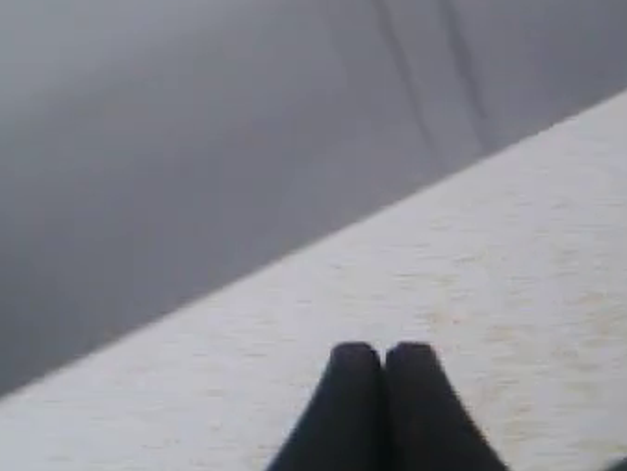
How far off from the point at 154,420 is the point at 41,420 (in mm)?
71

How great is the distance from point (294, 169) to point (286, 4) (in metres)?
0.197

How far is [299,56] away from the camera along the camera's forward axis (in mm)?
939

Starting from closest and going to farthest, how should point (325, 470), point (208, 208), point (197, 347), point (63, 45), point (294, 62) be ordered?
1. point (325, 470)
2. point (197, 347)
3. point (63, 45)
4. point (294, 62)
5. point (208, 208)

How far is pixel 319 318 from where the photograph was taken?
490 millimetres

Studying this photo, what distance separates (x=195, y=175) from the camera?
0.983 meters

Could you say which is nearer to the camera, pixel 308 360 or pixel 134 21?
pixel 308 360

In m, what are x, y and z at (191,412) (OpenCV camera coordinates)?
(-0.062, 0.090, 0.484)

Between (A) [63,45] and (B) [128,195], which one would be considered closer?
(A) [63,45]

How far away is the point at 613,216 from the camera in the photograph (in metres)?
0.461

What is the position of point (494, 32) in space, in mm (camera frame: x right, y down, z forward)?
(201, -226, 994)

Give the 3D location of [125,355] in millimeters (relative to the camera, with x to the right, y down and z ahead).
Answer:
(-105, 66, 527)

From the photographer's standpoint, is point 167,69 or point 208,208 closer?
point 167,69

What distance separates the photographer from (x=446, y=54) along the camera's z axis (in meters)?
0.995

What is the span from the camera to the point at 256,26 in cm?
90.2

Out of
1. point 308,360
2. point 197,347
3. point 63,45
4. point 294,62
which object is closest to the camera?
point 308,360

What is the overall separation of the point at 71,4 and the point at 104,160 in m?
0.171

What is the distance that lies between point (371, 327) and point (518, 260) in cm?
8.3

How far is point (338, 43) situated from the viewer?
3.102 ft

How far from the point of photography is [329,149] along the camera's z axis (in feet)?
3.342

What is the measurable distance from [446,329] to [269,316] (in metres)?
0.102

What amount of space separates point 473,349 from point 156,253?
2.080 ft

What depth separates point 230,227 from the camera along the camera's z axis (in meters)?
1.035
